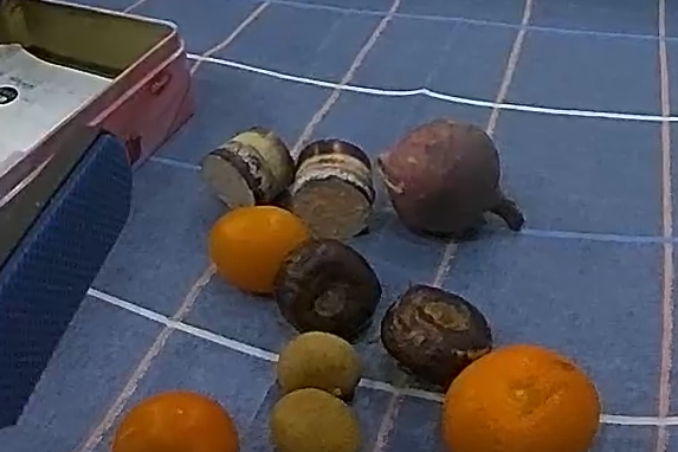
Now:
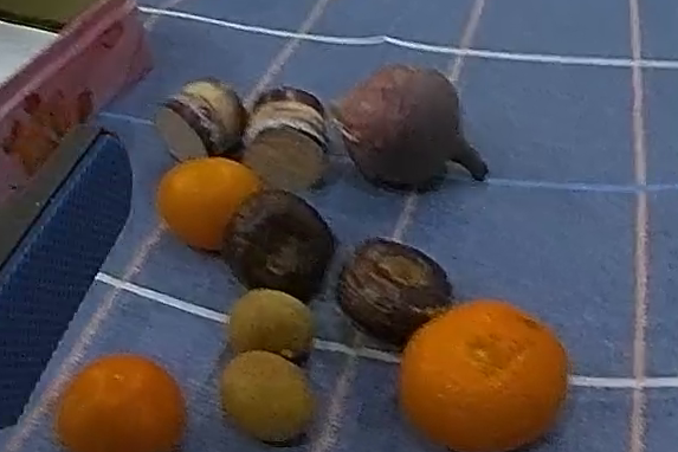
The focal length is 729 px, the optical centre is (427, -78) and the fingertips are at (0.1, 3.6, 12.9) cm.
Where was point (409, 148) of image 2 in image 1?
[451, 200]
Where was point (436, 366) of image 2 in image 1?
[476, 404]
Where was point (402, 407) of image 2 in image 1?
[443, 442]
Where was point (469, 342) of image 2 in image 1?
[508, 382]
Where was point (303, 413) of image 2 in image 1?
[350, 447]
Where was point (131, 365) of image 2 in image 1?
[188, 401]
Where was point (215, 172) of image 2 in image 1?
[265, 219]
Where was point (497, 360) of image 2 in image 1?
[534, 399]
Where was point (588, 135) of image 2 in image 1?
[619, 189]
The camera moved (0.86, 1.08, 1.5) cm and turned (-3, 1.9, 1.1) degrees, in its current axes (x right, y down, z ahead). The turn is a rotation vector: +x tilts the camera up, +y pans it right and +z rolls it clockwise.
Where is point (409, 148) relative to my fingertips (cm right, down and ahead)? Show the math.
In image 1: (451, 200)
Lens distortion: too large to triangulate
Estimated depth ≈ 26.0 cm
Right of the camera ≈ -0.6 cm
Down from the camera ≈ 8.3 cm
Offset = (right, down, depth) - fingertips = (-0.6, 8.3, 26.0) - (0.1, 3.6, 12.9) = (-0.7, 4.7, 13.1) cm
If I closed now, would that point be between the fingertips? no
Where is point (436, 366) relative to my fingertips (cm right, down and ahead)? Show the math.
In image 1: (476, 404)
Lens distortion: too large to triangulate
Estimated depth ≈ 16.4 cm
Right of the camera ≈ 0.2 cm
Down from the camera ≈ 11.5 cm
Offset = (right, down, depth) - fingertips = (0.2, 11.5, 16.4) - (0.1, 3.6, 12.9) = (0.1, 7.9, 3.5) cm
If I closed now, would that point be between the fingertips? no
